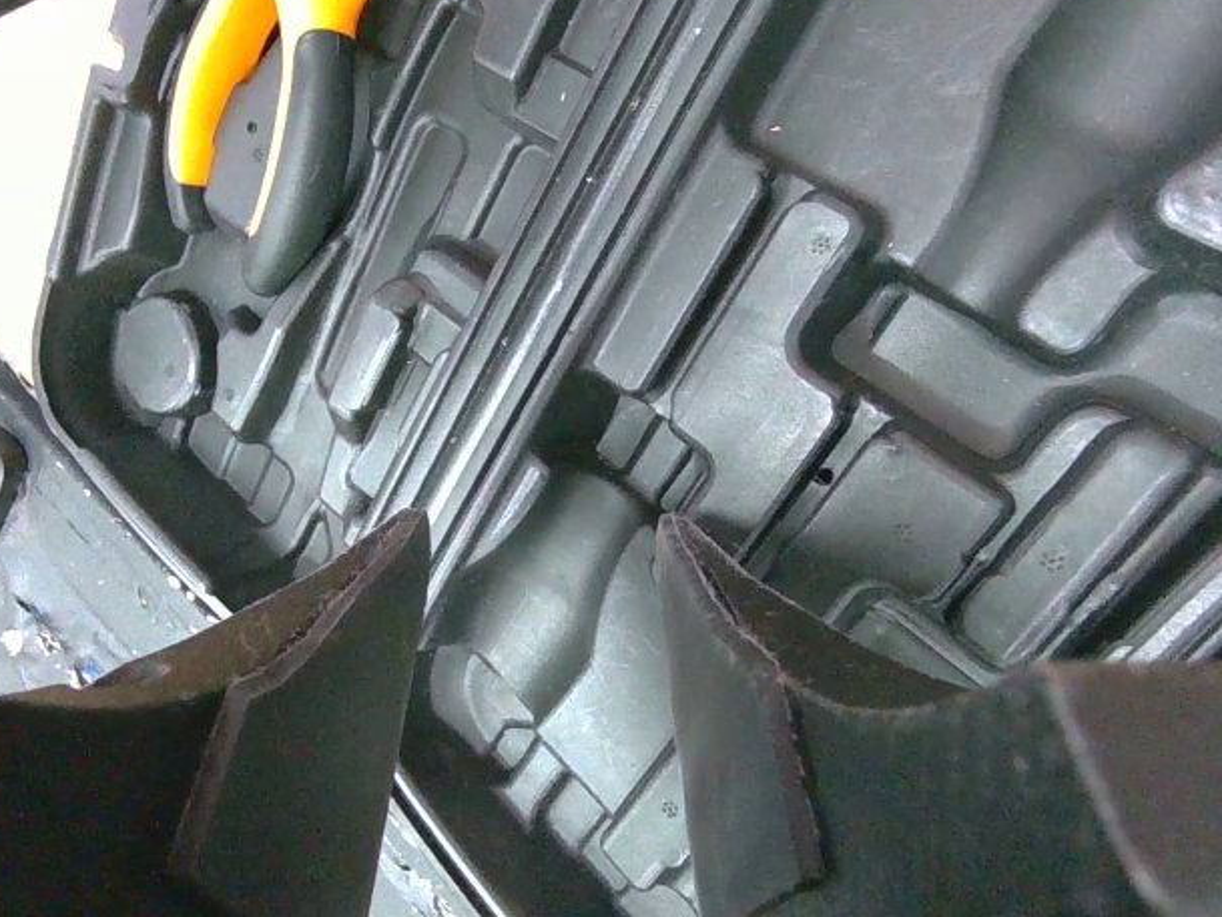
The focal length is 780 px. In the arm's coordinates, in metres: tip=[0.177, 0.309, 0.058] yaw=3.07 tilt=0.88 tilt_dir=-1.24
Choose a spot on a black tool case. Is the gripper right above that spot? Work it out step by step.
Black tool case: pixel (631, 279)
Where the gripper would land: (592, 511)
Offset right in the image ~ 0.012 m
Offset up in the image ~ 0.049 m
Image right, in the arm's axes = (cos(yaw), sin(yaw)) = (cos(3.07), sin(3.07)) = (-0.997, 0.072)
Image up, in the arm's axes = (-sin(yaw), cos(yaw)) = (-0.072, -0.997)
Move = offset right * image right + offset up * image up = 0.012 * (-0.997, 0.072) + 0.049 * (-0.072, -0.997) = (-0.015, -0.048) m
Goal = tip + move = (0.177, 0.309) + (-0.015, -0.048) = (0.162, 0.261) m
Distance to move = sqrt((-0.015)**2 + (-0.048)**2) = 0.050 m
Lined up (within 0.02 m)? 0.050 >= 0.02, so no
